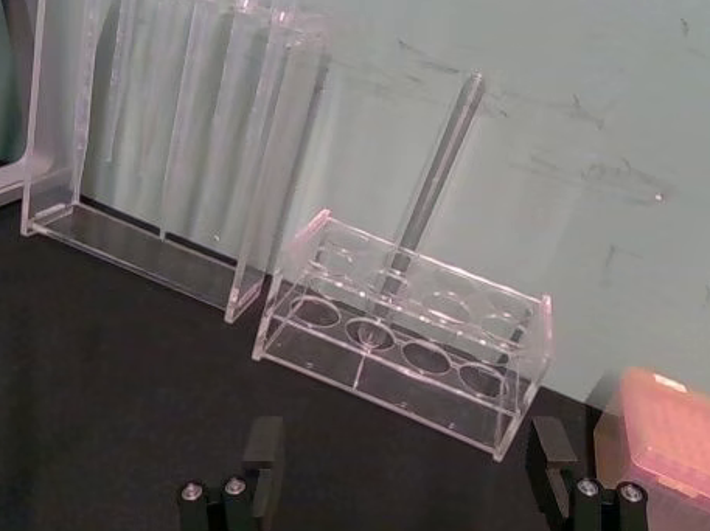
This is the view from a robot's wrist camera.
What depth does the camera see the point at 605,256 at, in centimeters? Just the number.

37.5

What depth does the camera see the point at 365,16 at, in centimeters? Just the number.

36.1

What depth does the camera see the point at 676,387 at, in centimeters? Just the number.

36.6

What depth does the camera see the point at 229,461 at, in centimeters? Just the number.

29.5

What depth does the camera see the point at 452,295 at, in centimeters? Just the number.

40.6

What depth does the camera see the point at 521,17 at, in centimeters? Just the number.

33.6

